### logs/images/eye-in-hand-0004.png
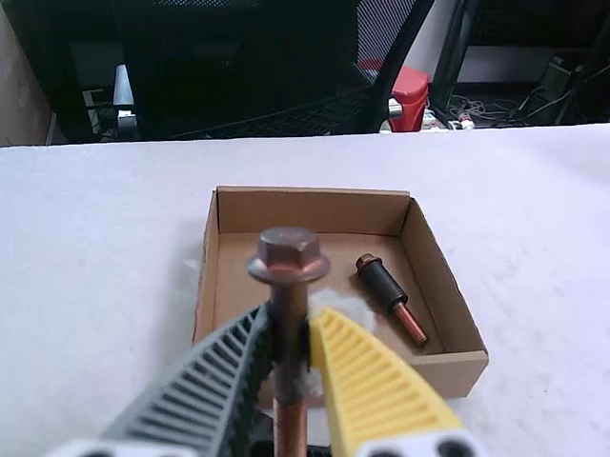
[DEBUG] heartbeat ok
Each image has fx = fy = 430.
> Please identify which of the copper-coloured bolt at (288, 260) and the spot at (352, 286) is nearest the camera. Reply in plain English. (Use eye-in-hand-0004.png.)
Closer: the copper-coloured bolt at (288, 260)
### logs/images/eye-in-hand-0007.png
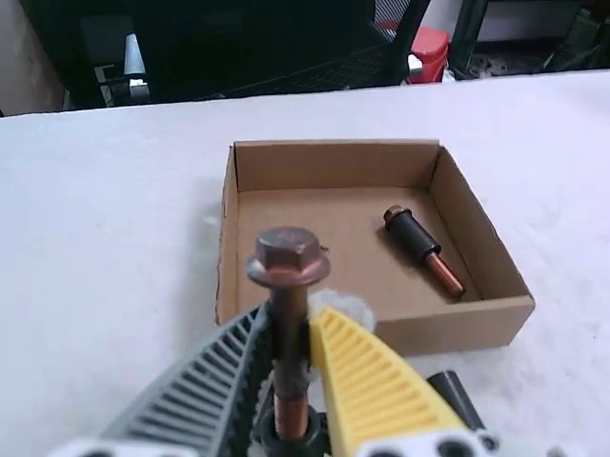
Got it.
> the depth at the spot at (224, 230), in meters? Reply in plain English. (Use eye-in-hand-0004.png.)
The depth is 0.353 m.
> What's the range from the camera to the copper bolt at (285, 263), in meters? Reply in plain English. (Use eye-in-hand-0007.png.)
Roughly 0.114 m from the viewpoint.
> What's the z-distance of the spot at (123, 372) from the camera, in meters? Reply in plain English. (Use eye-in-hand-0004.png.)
Its depth is about 0.259 m.
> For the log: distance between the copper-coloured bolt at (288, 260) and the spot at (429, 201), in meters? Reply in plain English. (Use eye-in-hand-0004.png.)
Estimated: 0.342 m.
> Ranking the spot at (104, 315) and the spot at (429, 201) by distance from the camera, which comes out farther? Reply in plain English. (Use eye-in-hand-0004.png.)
That would be the spot at (429, 201).
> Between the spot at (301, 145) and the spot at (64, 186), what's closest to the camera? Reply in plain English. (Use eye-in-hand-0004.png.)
The spot at (64, 186) is the nearer one.
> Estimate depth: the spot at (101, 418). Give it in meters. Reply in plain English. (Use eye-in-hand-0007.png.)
Maybe 0.222 m.
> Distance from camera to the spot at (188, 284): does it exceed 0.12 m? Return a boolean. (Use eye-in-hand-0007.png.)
true
